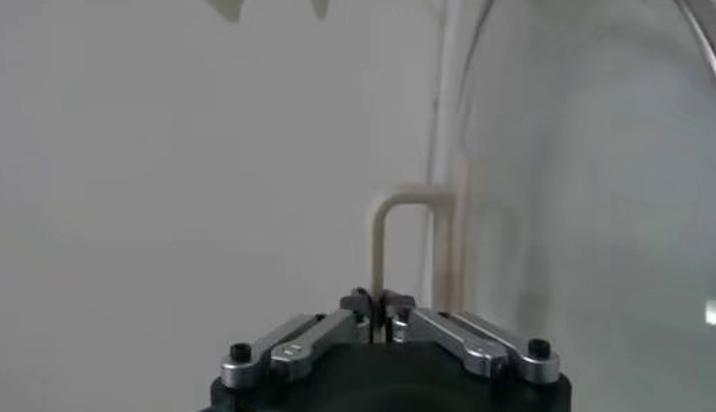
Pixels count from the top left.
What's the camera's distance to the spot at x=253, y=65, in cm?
Maybe 55.8cm.
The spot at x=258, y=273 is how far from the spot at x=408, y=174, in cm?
Straight line: 23.5cm.
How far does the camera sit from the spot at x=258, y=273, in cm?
Maybe 59.3cm.
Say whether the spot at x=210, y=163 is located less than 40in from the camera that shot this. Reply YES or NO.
YES
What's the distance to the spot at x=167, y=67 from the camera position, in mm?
561mm from the camera.
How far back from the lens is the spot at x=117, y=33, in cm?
Looks like 55.7cm.
